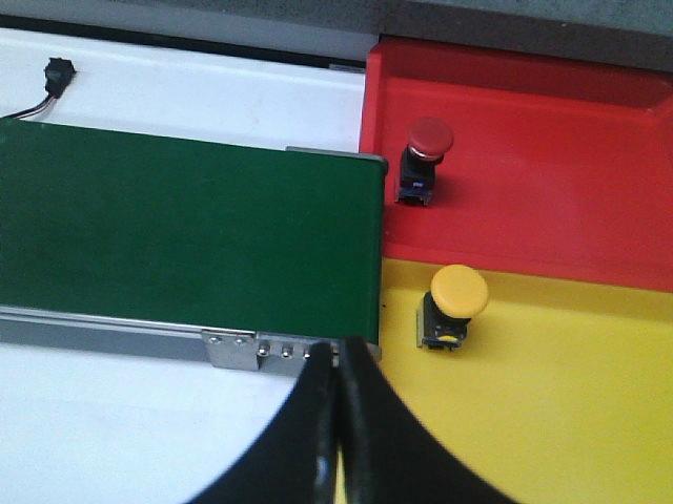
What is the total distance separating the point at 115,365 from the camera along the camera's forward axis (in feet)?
1.221

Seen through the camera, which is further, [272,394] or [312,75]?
[312,75]

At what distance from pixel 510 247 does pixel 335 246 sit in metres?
0.171

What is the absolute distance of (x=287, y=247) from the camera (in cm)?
35.2

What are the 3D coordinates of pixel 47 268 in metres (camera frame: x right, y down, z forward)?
(-0.181, 0.018, 0.331)

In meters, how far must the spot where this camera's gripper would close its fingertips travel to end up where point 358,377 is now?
0.025

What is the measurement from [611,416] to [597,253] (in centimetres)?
13.7

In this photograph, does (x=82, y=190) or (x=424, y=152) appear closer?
(x=82, y=190)

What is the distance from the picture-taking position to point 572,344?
40.1 centimetres

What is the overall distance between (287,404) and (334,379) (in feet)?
0.037

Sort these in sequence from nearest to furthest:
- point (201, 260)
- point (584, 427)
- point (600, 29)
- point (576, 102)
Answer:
point (201, 260) → point (584, 427) → point (600, 29) → point (576, 102)

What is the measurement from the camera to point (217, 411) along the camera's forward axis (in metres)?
0.361

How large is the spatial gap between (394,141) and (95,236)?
27.9 cm

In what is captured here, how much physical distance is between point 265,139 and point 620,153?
0.345m

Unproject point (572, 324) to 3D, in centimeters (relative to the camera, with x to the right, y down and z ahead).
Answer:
(18.8, 6.7, 41.0)

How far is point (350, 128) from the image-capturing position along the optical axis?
0.507m

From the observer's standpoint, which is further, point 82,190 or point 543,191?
point 543,191

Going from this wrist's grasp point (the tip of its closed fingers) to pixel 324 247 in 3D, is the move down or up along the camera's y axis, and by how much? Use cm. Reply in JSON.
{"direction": "up", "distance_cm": 2.7}

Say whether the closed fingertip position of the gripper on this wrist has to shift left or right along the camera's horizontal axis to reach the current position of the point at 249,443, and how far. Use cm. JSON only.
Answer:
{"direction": "left", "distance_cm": 6.0}

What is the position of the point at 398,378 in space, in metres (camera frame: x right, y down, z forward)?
(0.047, 0.102, 0.379)

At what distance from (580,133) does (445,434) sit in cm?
33.4

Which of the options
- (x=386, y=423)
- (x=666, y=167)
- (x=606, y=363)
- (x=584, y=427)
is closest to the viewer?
(x=386, y=423)

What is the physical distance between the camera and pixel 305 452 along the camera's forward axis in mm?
71

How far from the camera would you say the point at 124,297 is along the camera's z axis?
12.80 inches

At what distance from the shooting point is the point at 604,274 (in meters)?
0.400

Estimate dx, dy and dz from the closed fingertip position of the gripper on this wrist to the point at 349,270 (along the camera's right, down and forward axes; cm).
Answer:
(0.8, -1.1, 23.0)

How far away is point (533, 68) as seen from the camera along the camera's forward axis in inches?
20.30
